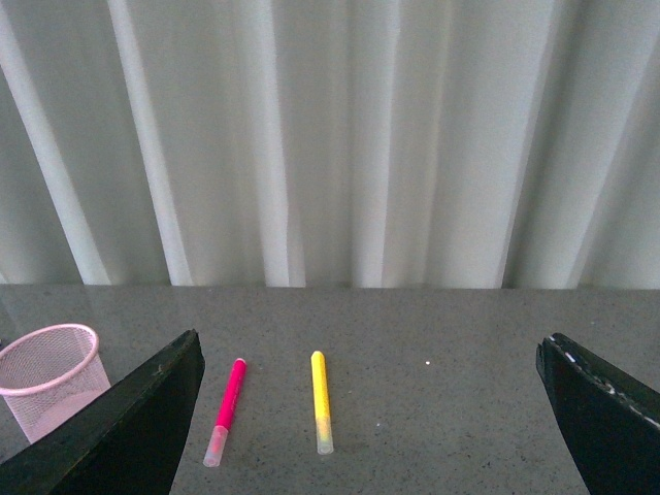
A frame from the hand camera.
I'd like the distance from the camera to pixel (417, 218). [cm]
approximately 62.7 cm
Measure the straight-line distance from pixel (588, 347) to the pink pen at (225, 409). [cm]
approximately 45.4 cm
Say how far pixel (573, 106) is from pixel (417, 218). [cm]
approximately 24.9 cm
